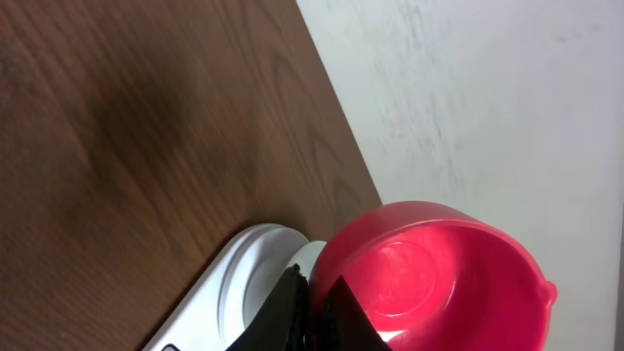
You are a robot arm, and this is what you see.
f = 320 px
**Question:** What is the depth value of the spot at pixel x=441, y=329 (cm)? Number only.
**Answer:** 11.1

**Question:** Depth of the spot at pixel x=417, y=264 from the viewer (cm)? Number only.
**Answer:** 10.5

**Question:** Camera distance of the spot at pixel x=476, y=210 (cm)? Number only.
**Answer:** 55.2

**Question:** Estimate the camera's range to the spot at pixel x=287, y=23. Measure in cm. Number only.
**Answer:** 42.5

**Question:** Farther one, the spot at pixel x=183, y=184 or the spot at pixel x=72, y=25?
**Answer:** spot at pixel x=183, y=184

